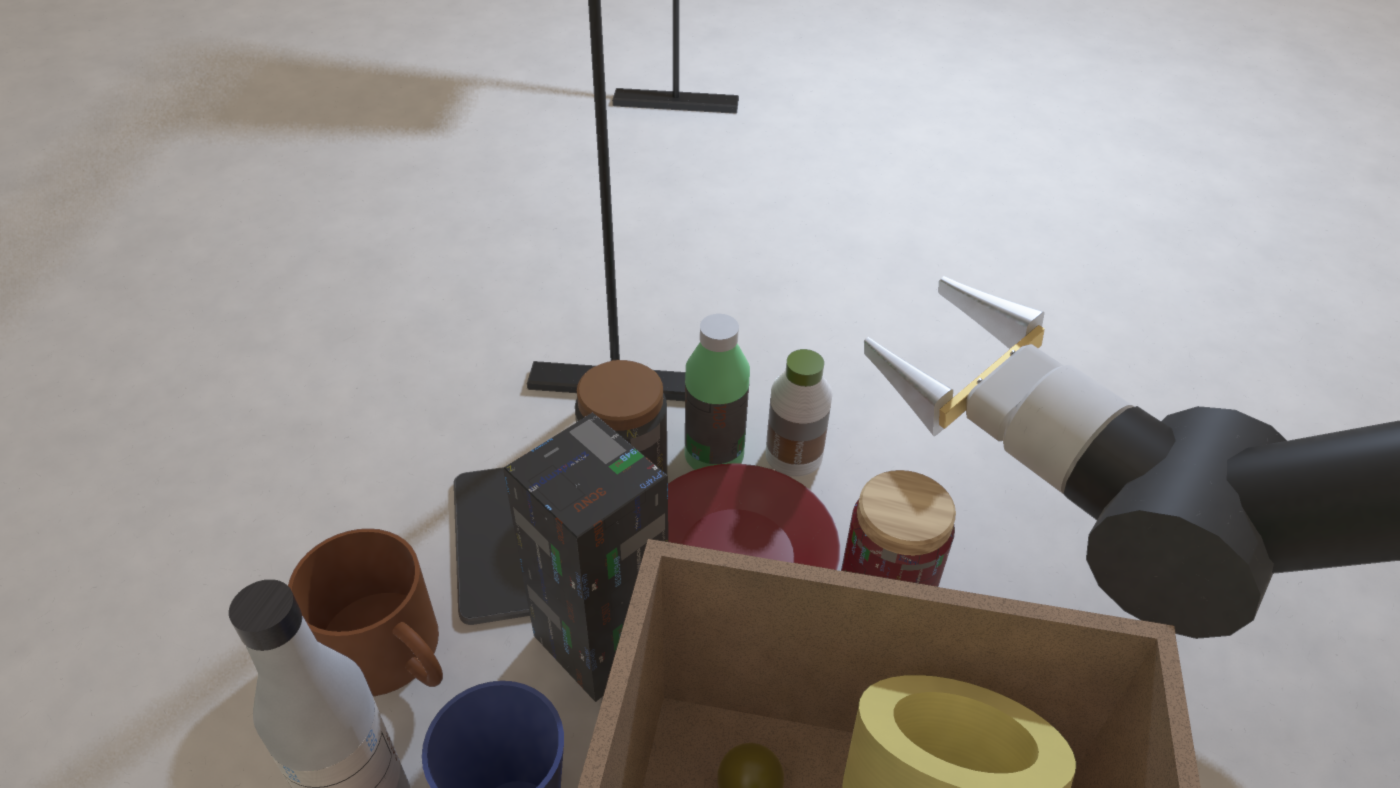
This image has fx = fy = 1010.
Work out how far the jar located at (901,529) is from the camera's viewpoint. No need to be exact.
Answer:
671 millimeters
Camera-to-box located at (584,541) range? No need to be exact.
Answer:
582 millimeters
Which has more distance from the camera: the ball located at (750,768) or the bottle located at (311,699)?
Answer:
the ball
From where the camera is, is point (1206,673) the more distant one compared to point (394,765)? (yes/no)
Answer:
yes
